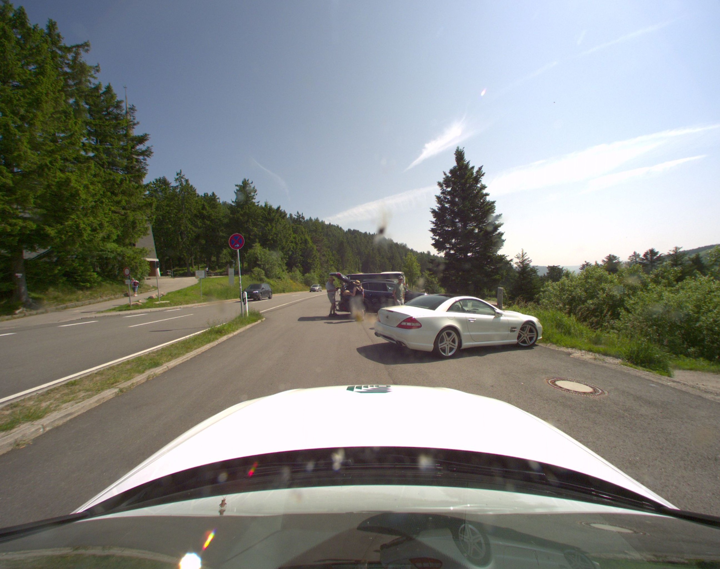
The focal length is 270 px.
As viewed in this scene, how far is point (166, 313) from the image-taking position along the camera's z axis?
49.2 feet

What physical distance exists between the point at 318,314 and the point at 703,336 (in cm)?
1466

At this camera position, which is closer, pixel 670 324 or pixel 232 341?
pixel 232 341

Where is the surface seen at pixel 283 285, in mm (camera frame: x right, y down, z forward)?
(-16349, 566, 54207)

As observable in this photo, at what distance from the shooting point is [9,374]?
460cm

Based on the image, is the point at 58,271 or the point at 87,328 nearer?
the point at 87,328

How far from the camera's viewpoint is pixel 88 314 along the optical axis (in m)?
17.1

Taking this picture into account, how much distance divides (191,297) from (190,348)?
22961 mm

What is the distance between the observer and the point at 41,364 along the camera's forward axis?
5.19 m

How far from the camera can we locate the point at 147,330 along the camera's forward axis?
9.27m

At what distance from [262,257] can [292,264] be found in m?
27.7

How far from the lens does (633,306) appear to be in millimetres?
11069

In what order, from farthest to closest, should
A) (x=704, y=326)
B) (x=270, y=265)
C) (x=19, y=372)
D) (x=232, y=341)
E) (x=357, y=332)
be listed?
(x=270, y=265) → (x=704, y=326) → (x=357, y=332) → (x=232, y=341) → (x=19, y=372)

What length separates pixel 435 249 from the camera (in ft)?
73.5

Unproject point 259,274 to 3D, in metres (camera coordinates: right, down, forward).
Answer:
(-17.84, -1.49, 45.29)

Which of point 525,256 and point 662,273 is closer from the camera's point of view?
point 662,273

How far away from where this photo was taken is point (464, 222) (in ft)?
63.3

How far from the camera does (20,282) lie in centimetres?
1689

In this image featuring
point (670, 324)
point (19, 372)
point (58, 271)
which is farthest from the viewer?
point (58, 271)

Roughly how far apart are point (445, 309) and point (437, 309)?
0.19 metres

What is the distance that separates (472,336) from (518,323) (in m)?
1.53

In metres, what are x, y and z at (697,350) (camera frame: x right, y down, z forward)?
(12.59, 2.52, 10.19)

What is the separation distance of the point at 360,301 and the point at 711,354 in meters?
13.0
